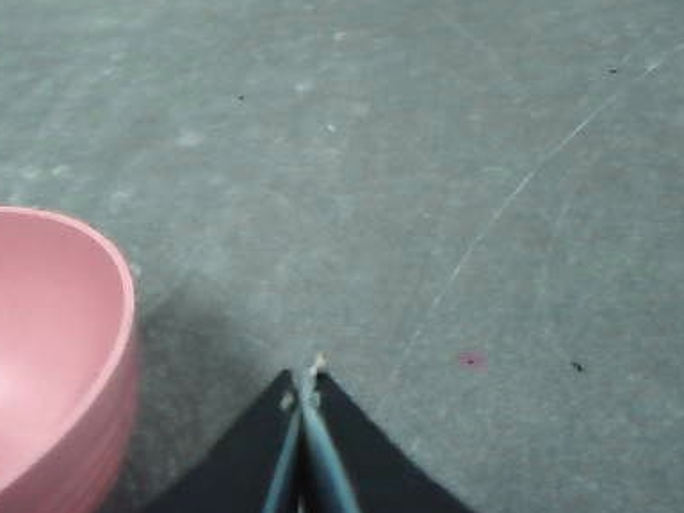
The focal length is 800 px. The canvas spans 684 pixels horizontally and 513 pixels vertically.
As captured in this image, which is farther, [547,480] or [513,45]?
[513,45]

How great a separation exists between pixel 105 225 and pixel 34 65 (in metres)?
0.25

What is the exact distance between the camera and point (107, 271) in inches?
9.88

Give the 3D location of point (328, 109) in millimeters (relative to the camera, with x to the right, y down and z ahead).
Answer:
(-8, -89, 481)

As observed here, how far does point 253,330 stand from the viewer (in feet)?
1.07

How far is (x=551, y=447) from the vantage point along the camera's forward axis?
0.27 metres

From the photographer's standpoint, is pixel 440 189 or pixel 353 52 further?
pixel 353 52

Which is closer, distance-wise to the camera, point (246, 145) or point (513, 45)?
point (246, 145)

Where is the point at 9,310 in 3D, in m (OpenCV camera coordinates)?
(-0.121, 0.020, 0.288)

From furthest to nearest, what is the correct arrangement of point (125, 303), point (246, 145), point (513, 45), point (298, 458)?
1. point (513, 45)
2. point (246, 145)
3. point (125, 303)
4. point (298, 458)

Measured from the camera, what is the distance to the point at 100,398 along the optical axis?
0.671 feet

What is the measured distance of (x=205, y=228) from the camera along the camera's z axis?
390 mm

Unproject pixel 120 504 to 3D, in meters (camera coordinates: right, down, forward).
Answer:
(-0.074, 0.082, 0.266)

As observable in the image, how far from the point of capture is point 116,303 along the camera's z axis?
245 mm

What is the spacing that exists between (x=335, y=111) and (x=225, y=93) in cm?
8.2

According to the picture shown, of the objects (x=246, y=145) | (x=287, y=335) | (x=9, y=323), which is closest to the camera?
(x=9, y=323)

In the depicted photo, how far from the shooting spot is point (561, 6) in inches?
22.51

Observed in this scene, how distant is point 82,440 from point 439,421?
0.416 feet

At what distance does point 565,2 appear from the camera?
57.8 cm

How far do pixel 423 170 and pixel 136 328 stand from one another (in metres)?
0.22

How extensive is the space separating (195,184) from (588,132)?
0.21 meters

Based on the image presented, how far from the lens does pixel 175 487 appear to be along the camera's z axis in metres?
0.09

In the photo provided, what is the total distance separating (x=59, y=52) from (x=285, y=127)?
245mm
